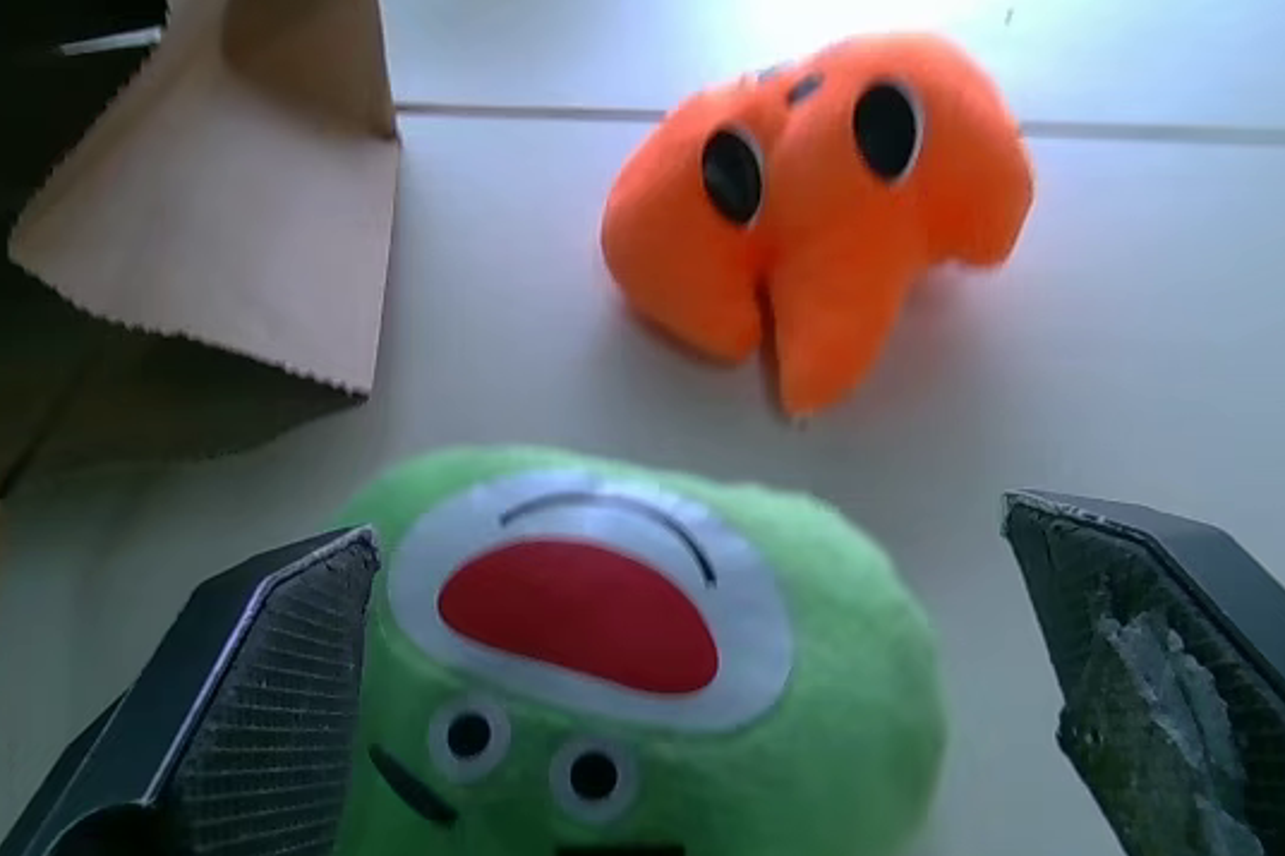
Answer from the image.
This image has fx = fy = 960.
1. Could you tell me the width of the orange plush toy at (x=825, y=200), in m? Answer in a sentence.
The physical width of the orange plush toy at (x=825, y=200) comes out to 0.085m.
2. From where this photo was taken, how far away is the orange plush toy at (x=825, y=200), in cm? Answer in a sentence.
From the viewpoint of this photo, the orange plush toy at (x=825, y=200) is 18.9cm away.
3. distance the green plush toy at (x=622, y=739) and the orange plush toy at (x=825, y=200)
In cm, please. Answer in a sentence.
From the green plush toy at (x=622, y=739) to the orange plush toy at (x=825, y=200) it is 12.3cm.
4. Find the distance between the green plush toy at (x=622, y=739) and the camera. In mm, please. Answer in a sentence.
The green plush toy at (x=622, y=739) appears at a camera distance of 111mm.
